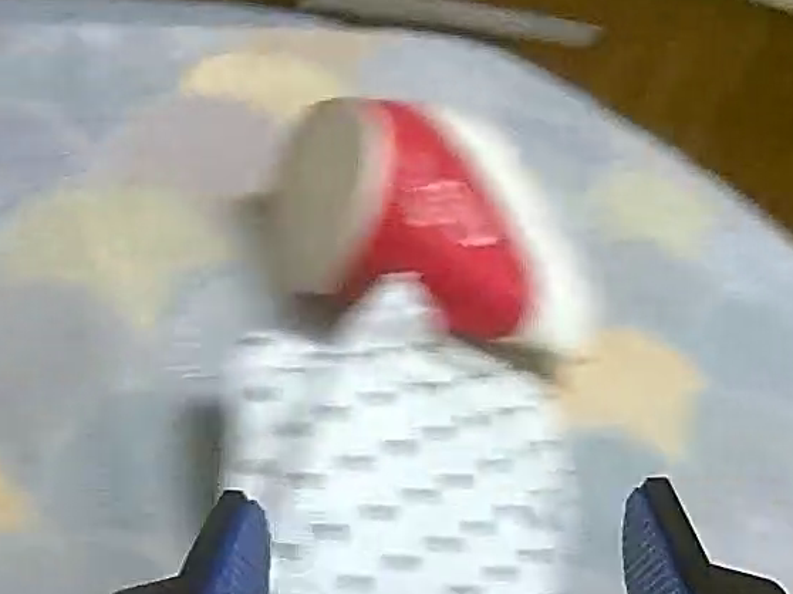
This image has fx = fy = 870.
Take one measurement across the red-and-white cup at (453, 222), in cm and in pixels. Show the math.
Real size ~ 8.3 cm
Opposite edges: (277, 178), (569, 251)
Size in the image = sqrt((569 - 277)**2 + (251 - 178)**2) = 301 px
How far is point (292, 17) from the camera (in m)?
0.32
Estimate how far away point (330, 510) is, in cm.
16.5
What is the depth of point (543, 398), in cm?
22.2
